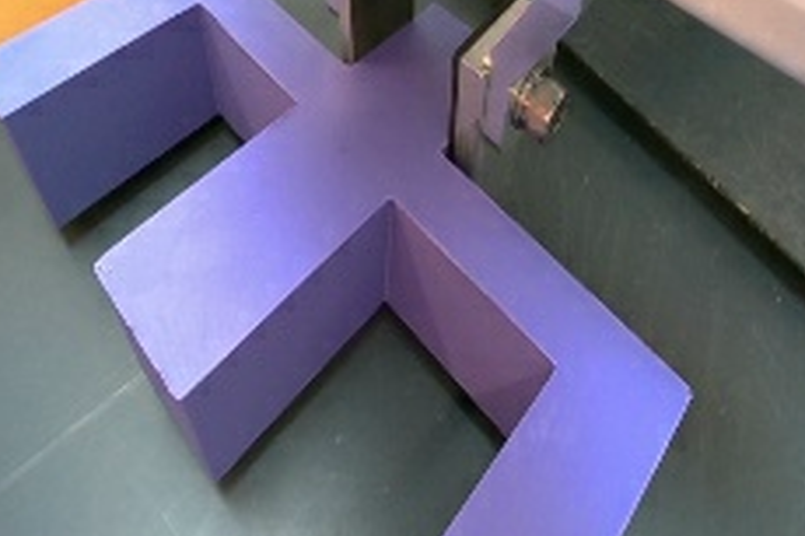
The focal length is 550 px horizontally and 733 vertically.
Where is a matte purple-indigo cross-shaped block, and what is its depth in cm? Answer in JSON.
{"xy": [344, 204], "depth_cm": 11.9}
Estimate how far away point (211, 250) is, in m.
0.111
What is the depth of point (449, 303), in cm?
12.2
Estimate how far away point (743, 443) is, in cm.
13.7
